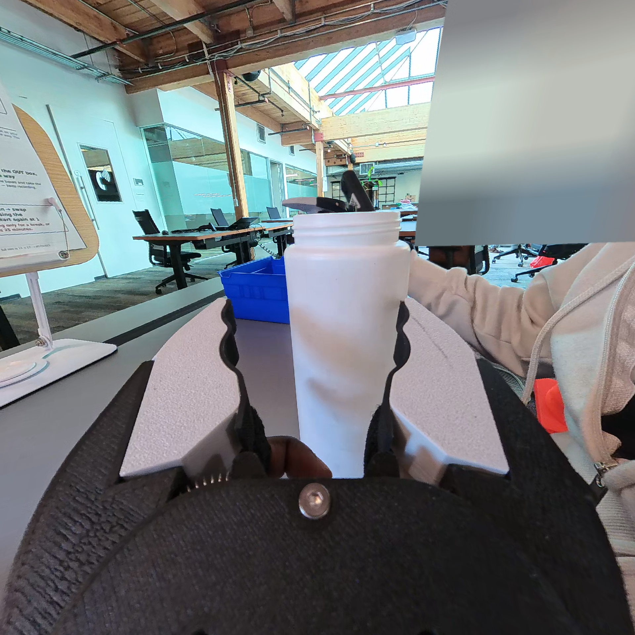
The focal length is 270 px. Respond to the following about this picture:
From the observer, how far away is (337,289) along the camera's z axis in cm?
13.2

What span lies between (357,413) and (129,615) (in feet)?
0.435

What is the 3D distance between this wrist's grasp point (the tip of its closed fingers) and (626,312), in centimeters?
22.9

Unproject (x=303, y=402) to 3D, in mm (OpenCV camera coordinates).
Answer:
(-9, 55, 170)

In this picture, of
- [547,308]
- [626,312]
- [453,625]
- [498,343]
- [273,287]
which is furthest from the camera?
[273,287]

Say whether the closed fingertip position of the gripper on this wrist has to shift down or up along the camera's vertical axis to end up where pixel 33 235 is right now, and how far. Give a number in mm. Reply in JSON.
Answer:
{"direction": "up", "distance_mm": 107}

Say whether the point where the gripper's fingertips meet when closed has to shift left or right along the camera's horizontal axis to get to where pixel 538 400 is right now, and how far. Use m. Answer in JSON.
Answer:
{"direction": "right", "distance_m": 0.222}

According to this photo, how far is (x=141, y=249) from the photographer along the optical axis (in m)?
4.954

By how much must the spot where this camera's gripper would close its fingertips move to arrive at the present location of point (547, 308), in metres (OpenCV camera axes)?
(0.296, -0.002, 0.198)

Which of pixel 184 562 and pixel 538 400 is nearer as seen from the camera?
pixel 184 562

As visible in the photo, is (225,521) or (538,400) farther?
(538,400)

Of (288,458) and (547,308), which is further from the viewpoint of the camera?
(547,308)

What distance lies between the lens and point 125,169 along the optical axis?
15.130 ft

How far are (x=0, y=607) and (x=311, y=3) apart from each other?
525.7cm

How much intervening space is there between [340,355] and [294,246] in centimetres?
6.3

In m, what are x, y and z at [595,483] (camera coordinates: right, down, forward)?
(0.182, 0.109, 0.175)

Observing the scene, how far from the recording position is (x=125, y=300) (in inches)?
127.11

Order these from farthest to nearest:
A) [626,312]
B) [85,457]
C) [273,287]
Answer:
[273,287]
[626,312]
[85,457]

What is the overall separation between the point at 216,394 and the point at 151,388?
0.064 feet

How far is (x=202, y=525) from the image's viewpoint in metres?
0.046

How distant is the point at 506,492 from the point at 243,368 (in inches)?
14.13

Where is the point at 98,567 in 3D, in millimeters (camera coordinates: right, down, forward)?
(-35, 40, 42)

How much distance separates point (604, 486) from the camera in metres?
0.166

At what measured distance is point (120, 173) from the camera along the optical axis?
4543 millimetres

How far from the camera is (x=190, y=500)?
4.9 cm

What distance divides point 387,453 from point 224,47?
18.393 feet

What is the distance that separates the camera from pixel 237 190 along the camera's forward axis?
4.575 metres
